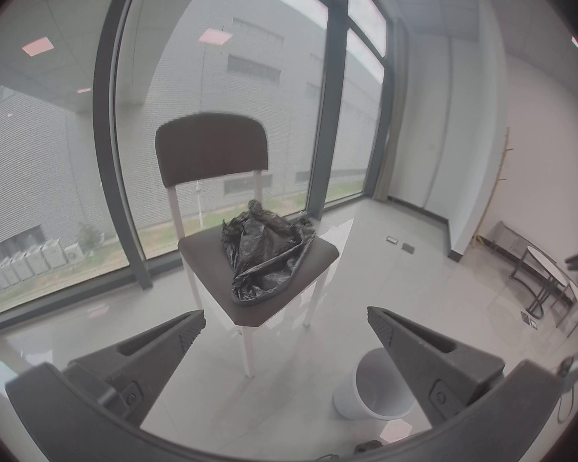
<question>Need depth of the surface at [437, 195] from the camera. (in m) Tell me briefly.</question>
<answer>Around 2.17 meters.</answer>
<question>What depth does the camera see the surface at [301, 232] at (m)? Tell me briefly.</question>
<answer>I'd say 0.51 meters.</answer>
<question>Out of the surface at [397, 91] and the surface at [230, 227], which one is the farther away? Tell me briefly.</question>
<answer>The surface at [397, 91] sits farther back.</answer>
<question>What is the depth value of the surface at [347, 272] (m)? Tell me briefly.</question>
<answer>Its depth is about 1.10 meters.</answer>
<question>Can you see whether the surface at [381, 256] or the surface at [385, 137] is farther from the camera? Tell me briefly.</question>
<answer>Farther: the surface at [385, 137]</answer>
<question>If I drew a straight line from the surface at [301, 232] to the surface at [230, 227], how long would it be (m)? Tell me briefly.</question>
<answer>About 0.21 meters apart.</answer>
